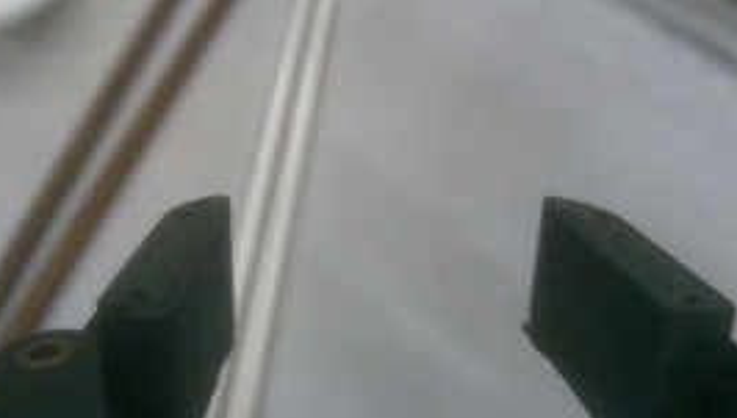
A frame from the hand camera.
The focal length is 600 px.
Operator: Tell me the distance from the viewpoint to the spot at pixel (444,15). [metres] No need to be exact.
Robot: 0.19 metres
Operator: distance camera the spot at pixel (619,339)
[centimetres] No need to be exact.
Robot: 8 centimetres
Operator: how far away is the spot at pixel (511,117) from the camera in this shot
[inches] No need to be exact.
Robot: 7 inches
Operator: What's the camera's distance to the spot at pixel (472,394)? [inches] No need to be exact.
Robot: 6 inches
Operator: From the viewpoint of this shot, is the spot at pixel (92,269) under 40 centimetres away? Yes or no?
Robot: Yes
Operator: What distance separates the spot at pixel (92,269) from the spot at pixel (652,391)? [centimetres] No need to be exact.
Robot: 15 centimetres
